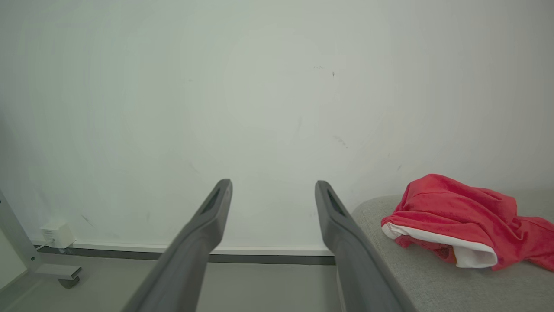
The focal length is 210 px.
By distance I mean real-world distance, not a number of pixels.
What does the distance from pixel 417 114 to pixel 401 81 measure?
0.297 feet

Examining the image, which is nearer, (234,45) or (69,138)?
(234,45)

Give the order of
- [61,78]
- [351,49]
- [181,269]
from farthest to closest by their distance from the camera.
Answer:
[61,78] > [351,49] > [181,269]

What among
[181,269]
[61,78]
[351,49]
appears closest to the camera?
[181,269]

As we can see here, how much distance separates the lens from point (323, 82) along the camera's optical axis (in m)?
0.501

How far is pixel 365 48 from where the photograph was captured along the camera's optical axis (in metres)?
0.462

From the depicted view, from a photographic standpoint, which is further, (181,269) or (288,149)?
(288,149)

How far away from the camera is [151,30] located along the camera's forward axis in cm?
49.2

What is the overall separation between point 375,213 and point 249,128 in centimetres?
36.6

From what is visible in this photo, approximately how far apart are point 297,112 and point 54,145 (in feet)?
2.535

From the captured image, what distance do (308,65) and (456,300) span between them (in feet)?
1.619

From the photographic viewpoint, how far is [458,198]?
0.855 feet

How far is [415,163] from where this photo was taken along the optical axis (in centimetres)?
55.3

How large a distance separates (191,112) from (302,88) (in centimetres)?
29.7

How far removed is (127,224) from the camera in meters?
0.741

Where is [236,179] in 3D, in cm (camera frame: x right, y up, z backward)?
(-11.7, -1.6, -62.7)

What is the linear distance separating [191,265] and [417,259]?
336 mm

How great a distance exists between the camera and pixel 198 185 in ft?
2.130

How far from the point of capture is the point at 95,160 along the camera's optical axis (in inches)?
25.61

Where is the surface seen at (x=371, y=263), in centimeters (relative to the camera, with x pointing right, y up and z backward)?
(3.0, -2.9, -6.6)

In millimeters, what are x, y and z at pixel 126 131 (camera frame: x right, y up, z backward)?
(-431, 122, -601)

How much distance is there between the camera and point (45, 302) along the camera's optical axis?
0.636 meters

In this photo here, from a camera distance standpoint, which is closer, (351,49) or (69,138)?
(351,49)
